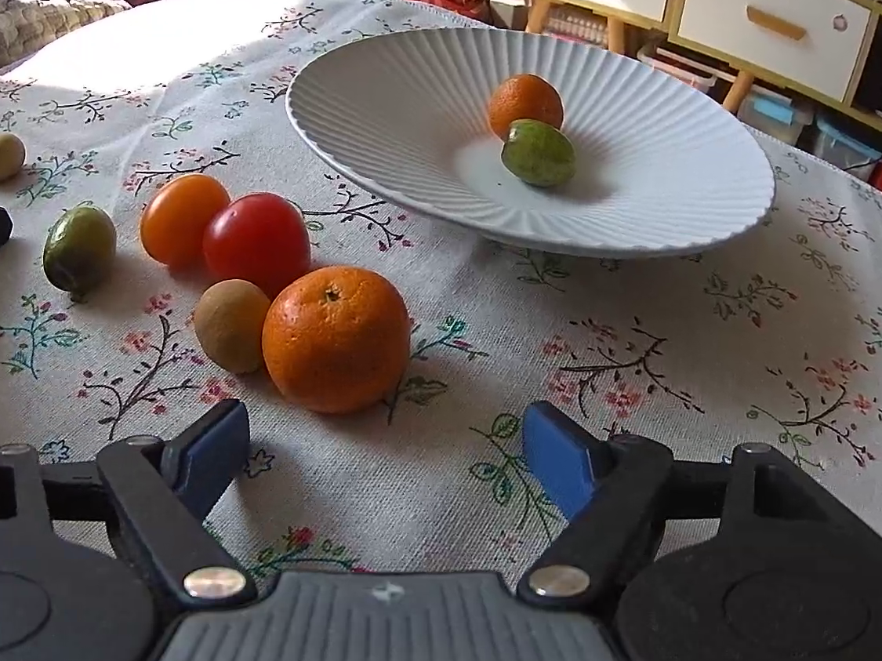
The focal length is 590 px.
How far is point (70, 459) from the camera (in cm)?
14.6
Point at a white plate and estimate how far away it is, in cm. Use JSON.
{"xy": [689, 215], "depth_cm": 19.9}
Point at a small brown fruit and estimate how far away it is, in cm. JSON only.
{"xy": [232, 325], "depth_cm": 16.9}
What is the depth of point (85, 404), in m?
0.16
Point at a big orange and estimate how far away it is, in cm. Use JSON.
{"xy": [336, 340], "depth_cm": 14.9}
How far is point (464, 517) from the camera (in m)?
0.14
